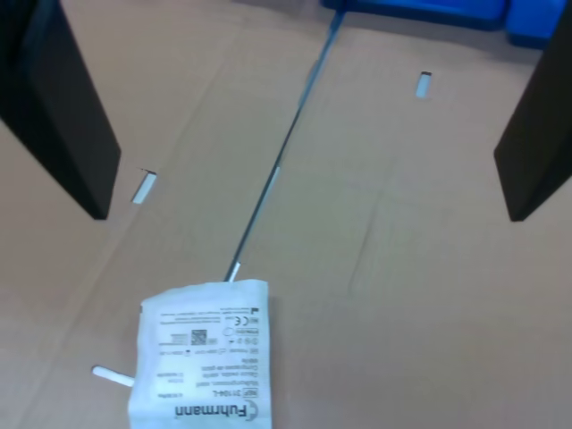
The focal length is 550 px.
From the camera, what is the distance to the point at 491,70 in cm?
43.2

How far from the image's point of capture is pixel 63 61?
0.294 feet

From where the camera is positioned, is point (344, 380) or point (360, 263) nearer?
point (344, 380)

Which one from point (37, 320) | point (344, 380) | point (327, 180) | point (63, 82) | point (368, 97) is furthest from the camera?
point (368, 97)

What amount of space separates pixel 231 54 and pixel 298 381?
27.3cm

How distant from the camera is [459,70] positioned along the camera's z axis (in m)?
0.43

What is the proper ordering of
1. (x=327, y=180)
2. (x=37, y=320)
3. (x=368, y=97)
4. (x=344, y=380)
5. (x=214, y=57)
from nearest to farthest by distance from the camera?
(x=344, y=380) < (x=37, y=320) < (x=327, y=180) < (x=368, y=97) < (x=214, y=57)

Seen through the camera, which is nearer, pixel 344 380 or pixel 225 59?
pixel 344 380

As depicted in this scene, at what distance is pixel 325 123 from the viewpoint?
0.41 meters

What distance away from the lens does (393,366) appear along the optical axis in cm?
31.0

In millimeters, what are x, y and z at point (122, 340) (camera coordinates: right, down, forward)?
(-97, 74, 326)

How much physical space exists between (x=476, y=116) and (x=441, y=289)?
0.476 feet

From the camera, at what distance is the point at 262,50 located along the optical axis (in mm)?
456

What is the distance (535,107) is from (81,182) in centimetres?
8.3

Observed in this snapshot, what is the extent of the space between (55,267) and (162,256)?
67 mm

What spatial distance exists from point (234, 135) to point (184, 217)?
0.08 metres

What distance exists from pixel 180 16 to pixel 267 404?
348 millimetres

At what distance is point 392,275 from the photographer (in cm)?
34.0

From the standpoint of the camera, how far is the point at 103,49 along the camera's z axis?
464 mm

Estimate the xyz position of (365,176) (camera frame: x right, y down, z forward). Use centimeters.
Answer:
(5.4, -2.6, 38.2)

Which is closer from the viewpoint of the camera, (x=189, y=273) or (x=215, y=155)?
(x=189, y=273)

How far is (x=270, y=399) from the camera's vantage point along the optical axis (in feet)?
0.91

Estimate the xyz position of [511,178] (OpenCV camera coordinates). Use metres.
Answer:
(0.045, -0.007, 0.113)
